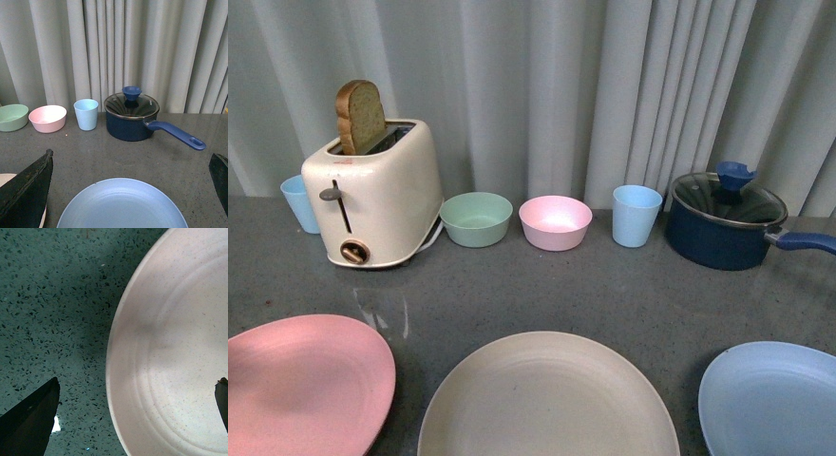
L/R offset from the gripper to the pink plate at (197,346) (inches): 2 to the right
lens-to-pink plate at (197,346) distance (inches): 5
